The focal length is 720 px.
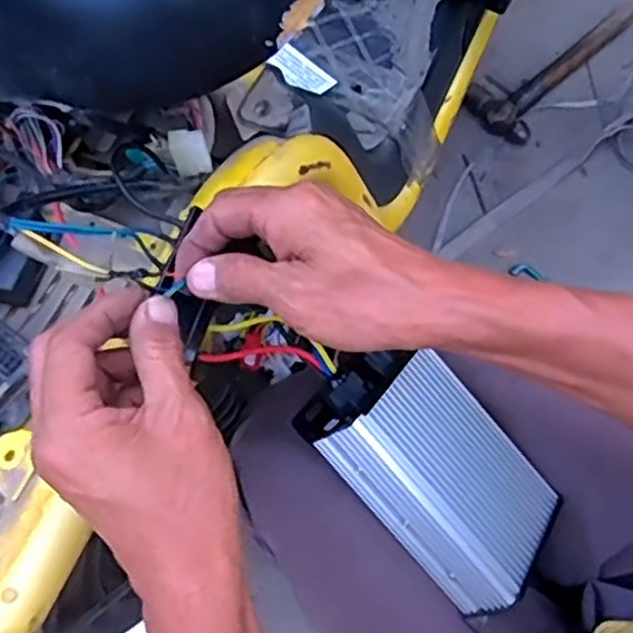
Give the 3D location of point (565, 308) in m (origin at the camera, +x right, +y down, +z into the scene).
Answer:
(0.119, -0.004, 0.330)

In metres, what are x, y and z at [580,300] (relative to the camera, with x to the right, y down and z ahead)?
(0.126, -0.008, 0.331)

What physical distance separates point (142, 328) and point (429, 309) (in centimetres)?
13.6

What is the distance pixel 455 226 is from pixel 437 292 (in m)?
0.696

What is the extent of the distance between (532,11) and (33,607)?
103.4 cm

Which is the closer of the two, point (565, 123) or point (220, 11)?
point (220, 11)

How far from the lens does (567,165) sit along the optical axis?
98.9cm

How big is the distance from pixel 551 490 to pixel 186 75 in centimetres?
35.2

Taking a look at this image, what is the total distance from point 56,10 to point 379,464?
0.997 feet

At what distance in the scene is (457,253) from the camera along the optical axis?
972 mm

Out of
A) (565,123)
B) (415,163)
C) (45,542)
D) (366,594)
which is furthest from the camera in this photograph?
(565,123)

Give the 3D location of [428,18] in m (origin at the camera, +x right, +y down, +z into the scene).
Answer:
(0.111, -0.294, 0.683)

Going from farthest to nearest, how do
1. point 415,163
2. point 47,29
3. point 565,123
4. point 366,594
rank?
point 565,123 → point 415,163 → point 366,594 → point 47,29

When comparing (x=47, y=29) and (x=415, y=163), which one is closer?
(x=47, y=29)

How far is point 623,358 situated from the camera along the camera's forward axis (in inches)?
13.06

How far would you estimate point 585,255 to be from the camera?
0.970m

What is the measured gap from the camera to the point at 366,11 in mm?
702

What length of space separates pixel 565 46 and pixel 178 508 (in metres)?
1.008

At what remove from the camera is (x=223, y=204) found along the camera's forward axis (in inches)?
14.20

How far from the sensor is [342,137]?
1.860 ft

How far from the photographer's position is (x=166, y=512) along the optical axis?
0.320 m

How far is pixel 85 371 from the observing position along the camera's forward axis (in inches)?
12.99

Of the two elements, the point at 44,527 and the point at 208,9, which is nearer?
the point at 208,9
